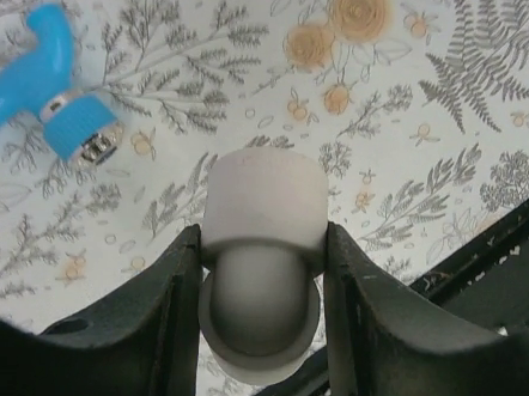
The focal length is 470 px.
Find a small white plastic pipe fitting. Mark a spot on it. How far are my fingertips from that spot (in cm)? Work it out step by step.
Where the fingertips would meet: at (266, 238), depth: about 14.9 cm
Small white plastic pipe fitting: at (263, 225), depth: about 12.2 cm
Forward = object depth - fingertip depth = 12.2 - 14.9 = -2.7 cm
Right of the fingertips: about 0.0 cm
Down from the fingertips: about -0.7 cm
Total distance = sqrt(forward^2 + right^2 + down^2) = sqrt((-2.7)^2 + 0.0^2 + (-0.7)^2) = 2.8 cm
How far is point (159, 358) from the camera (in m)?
0.077
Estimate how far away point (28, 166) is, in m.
0.276
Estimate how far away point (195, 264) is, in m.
0.115
